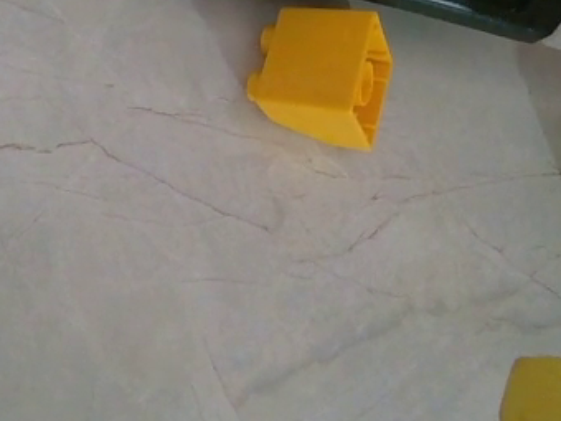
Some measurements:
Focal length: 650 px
How far is the loose yellow lego near 322,75 from where the picture was taken? Spell it out.
Answer: Eighteen centimetres.
Estimate depth: the spot at pixel 297,402. Spell it out.
Answer: Twenty centimetres.
Does the spot at pixel 155,258 appear deeper in the image than the spot at pixel 545,416? Write 1 for yes and 0 for no.
Answer: 1
Next, the distance between the loose yellow lego near 322,75 and the spot at pixel 218,314. Spell it out.
Answer: Seven centimetres.
Give me the depth of the spot at pixel 391,17. Spell it out.
Answer: Twenty-two centimetres.
Can you tell how far the spot at pixel 218,314 is from the camera? Spell it out.
Answer: Nineteen centimetres.
